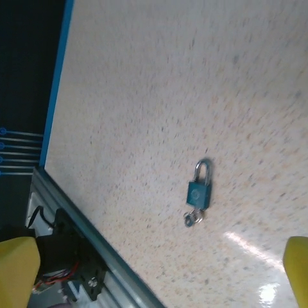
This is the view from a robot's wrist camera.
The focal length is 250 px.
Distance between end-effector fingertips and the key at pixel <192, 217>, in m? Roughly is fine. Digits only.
0.18
